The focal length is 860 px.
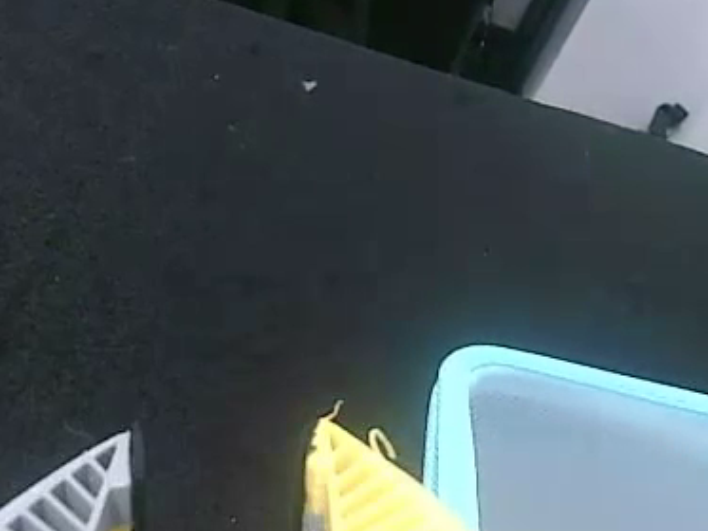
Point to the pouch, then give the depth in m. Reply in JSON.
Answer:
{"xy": [638, 520], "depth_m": 0.254}

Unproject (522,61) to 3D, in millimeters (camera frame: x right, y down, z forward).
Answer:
(302, -369, 1662)

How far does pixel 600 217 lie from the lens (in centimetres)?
39.4

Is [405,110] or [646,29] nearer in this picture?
[405,110]

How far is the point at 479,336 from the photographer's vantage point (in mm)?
315

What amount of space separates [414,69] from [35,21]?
0.182m

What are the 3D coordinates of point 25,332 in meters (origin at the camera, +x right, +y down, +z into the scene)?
(-0.099, 0.020, 0.251)

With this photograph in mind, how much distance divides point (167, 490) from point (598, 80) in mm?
1848

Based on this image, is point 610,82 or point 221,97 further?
point 610,82

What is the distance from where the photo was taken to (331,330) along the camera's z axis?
292 millimetres

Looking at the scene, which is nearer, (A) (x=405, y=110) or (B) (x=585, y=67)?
(A) (x=405, y=110)

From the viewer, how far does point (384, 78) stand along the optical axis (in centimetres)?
42.5

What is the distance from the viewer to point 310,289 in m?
0.304

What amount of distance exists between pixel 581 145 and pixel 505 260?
11.0 cm

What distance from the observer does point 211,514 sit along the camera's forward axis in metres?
0.227

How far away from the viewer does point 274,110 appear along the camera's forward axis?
1.241 ft

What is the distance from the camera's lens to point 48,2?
15.23 inches

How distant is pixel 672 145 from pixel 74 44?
293mm
